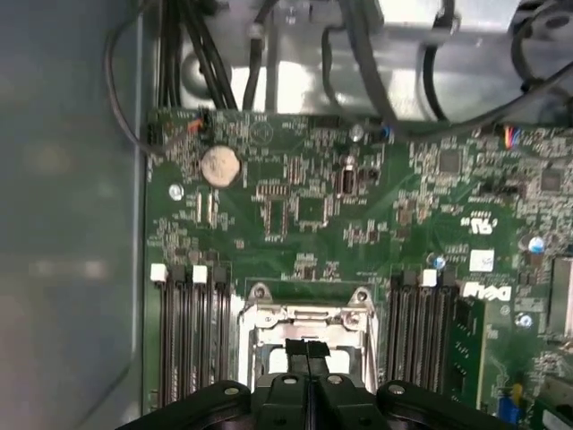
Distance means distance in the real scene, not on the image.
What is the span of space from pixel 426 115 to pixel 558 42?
0.298 ft

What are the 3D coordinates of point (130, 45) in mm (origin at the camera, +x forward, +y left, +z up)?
(168, 75, 83)

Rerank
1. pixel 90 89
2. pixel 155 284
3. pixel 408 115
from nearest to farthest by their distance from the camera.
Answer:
pixel 90 89
pixel 155 284
pixel 408 115

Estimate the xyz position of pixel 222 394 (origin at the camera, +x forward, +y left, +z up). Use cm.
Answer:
(10.3, 1.9, -5.1)

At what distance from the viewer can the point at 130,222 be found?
18.1 centimetres

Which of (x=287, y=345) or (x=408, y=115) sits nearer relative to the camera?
(x=287, y=345)

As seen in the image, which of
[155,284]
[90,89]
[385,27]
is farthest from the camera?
[155,284]

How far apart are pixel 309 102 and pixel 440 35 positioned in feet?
0.317

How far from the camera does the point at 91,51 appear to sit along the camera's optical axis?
0.136 metres

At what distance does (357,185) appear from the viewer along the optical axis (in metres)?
0.193

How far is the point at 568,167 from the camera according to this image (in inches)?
7.71

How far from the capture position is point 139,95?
0.594 ft

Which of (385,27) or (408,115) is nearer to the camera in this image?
(385,27)

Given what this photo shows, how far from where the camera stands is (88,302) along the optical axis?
0.142 meters

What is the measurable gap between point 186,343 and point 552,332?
0.683 ft

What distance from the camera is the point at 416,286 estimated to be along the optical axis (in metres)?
0.186

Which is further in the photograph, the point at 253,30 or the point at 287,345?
the point at 253,30

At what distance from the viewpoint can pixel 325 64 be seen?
0.202m

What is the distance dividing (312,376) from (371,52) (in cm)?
11.5

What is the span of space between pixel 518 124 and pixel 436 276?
0.102 metres

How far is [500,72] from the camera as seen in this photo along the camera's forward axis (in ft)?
0.670

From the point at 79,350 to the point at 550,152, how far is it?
0.251 meters

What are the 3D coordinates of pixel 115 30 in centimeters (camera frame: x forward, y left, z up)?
(15.0, 7.3, 8.1)
